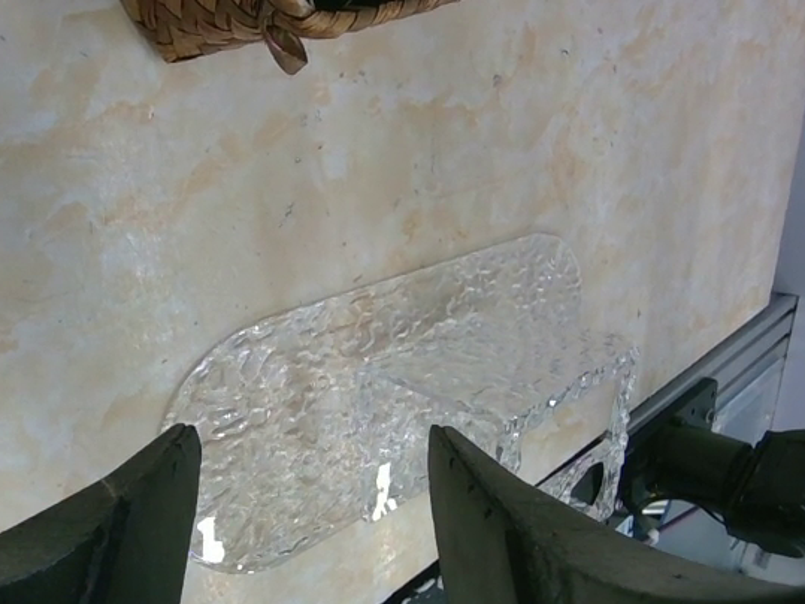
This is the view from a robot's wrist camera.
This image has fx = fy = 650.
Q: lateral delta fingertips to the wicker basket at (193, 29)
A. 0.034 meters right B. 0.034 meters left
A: B
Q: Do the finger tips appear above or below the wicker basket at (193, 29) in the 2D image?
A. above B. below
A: B
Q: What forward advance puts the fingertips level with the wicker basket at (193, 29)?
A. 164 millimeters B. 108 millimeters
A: B
